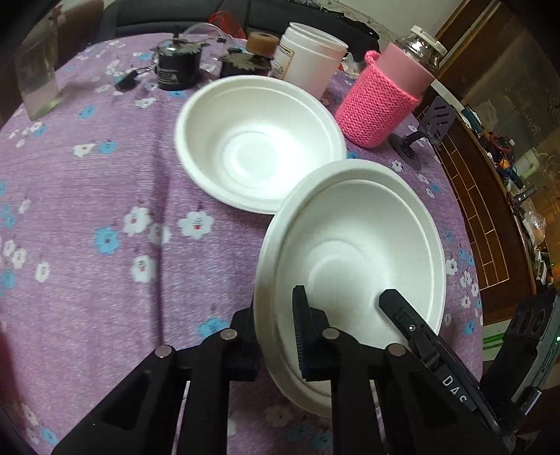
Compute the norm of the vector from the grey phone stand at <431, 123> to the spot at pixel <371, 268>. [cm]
27.9 cm
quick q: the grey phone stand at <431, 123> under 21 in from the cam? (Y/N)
Y
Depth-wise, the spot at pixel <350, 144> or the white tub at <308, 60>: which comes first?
the white tub at <308, 60>
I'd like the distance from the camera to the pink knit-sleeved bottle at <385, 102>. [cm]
18.8 cm
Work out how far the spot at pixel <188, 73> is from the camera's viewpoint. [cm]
19.1 cm
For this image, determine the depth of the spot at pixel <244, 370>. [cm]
6.3 cm
